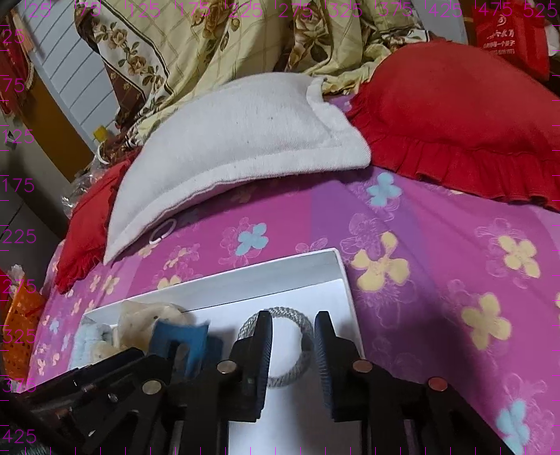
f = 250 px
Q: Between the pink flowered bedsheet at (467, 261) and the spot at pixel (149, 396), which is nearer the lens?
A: I'd say the spot at pixel (149, 396).
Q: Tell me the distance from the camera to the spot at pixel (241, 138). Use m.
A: That's 0.25 meters.
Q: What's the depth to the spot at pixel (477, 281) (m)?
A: About 0.13 meters.
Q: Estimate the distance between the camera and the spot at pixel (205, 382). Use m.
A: Looks like 0.07 meters.
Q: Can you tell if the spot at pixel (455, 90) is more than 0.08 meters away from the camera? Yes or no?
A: yes
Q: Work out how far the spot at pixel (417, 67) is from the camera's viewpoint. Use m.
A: Depth: 0.22 meters.
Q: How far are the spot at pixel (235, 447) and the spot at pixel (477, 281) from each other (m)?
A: About 0.20 meters, straight-line.
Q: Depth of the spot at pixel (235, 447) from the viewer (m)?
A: Close to 0.11 meters.
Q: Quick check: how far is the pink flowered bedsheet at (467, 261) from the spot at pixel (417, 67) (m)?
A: Best guess: 0.24 meters.
